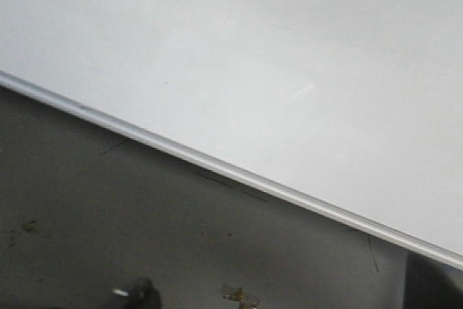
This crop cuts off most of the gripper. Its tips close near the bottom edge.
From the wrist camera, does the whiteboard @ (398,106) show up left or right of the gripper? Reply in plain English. Right for the whiteboard @ (398,106).
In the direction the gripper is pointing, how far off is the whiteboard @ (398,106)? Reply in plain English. I'd say 11 in.
